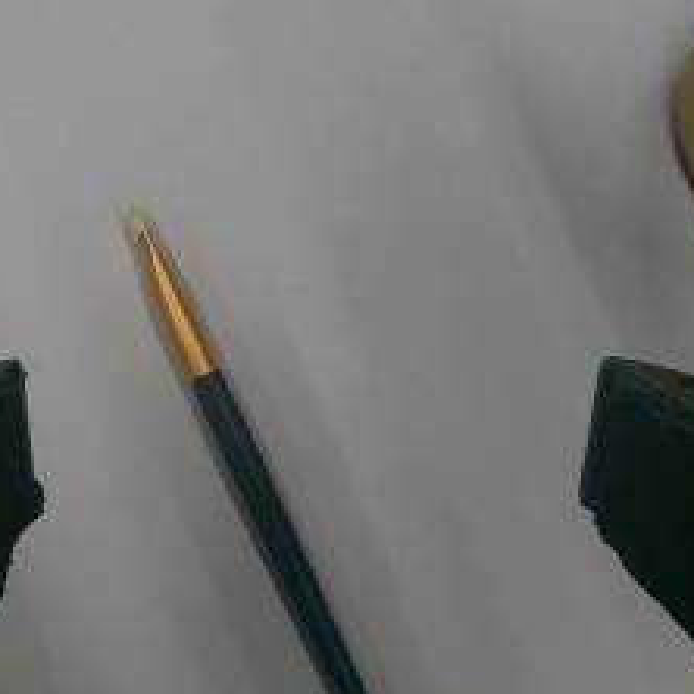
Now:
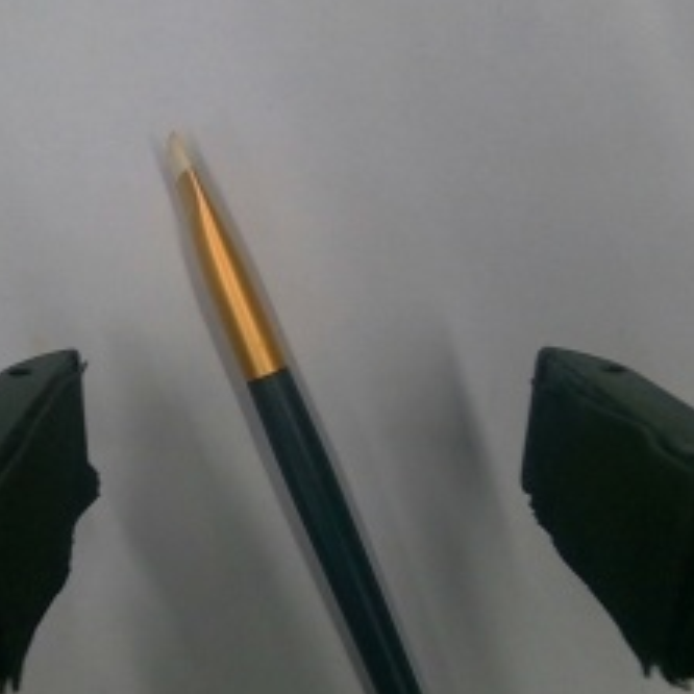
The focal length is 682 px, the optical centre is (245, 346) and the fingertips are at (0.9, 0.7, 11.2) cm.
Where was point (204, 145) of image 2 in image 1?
[155, 214]
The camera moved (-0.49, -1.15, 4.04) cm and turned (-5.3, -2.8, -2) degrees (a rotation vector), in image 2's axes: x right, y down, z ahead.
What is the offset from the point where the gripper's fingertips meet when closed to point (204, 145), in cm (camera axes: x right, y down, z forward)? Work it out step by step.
Match in image 1: (155, 214)
Lens distortion: small, but the shift is too small to rely on once the turn is undone
Depth ≈ 11.8 cm
Right of the camera = (x - centre x) * depth / focal length = (204 - 245) * 11.8 / 682 = -0.7 cm
Down from the camera = (y - centre y) * depth / focal length = (145 - 346) * 11.8 / 682 = -3.5 cm
From the fingertips = (right, down, depth) - fingertips = (-0.7, -3.5, 11.8) - (0.9, 0.7, 11.2) = (-1.6, -4.2, 0.6) cm
Would the fingertips close on that exact spot? no
